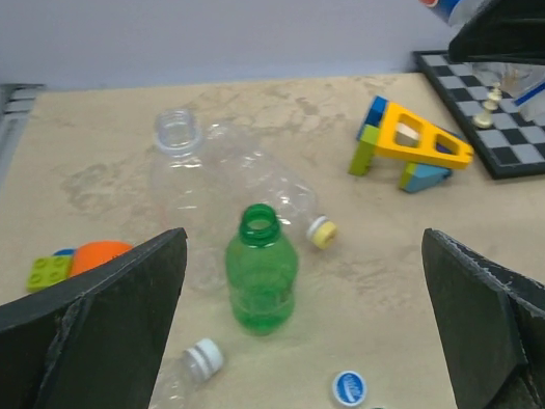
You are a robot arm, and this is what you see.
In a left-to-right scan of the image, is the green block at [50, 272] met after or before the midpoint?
before
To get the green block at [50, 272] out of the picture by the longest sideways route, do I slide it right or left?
right
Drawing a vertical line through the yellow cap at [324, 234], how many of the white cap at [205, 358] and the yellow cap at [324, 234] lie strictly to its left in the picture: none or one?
one
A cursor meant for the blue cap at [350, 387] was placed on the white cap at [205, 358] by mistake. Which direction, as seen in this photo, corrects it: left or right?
right
